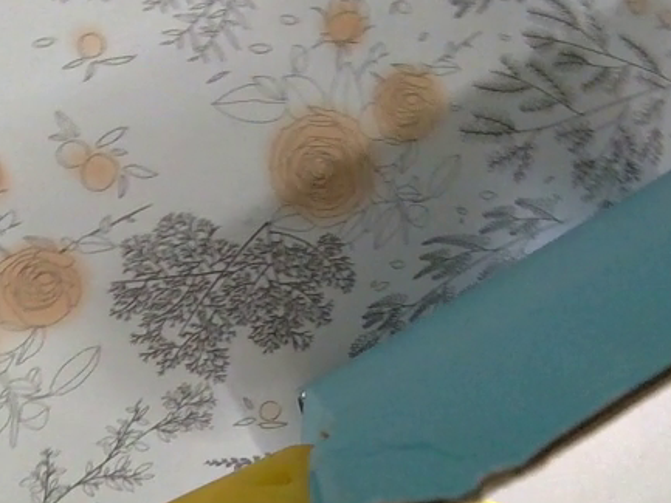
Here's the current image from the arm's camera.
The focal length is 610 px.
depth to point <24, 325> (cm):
19.3
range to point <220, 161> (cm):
21.2
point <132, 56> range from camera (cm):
20.2
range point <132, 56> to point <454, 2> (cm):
12.5
